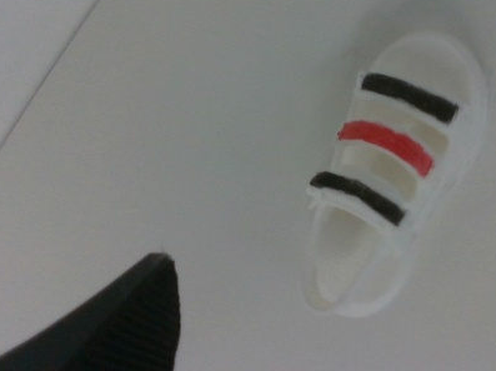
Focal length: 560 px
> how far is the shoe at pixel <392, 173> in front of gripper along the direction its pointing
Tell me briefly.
Approx. 10.7 centimetres.
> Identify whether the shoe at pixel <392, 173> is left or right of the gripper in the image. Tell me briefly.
From what I can see, right.
